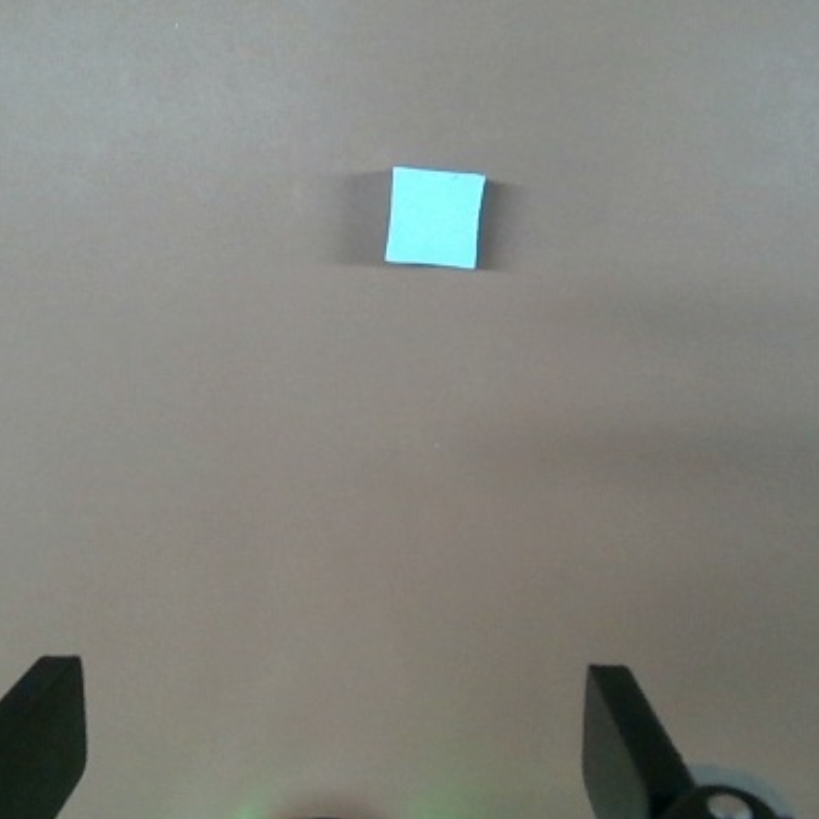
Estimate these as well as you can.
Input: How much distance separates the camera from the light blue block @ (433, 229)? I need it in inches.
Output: 21.4 in
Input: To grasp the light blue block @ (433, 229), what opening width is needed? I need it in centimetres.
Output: 5.6 cm
